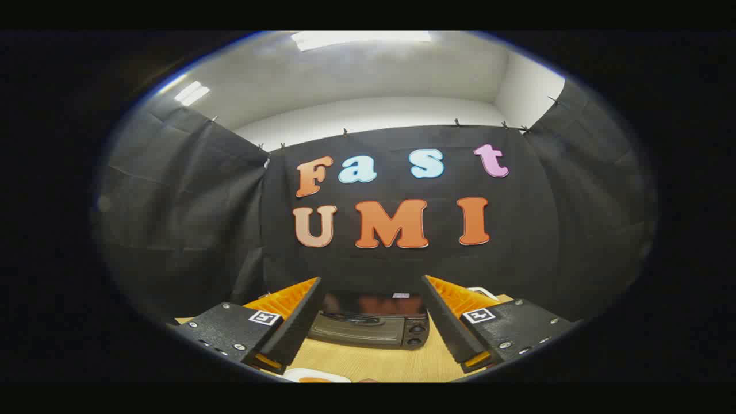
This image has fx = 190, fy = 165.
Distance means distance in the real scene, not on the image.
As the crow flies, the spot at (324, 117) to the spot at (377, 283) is 216.2 cm.
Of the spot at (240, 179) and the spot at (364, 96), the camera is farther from the spot at (364, 96).
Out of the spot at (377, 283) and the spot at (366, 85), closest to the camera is the spot at (377, 283).
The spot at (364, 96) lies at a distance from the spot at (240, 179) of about 190.8 cm.
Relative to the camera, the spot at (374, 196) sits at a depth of 99.0 cm.
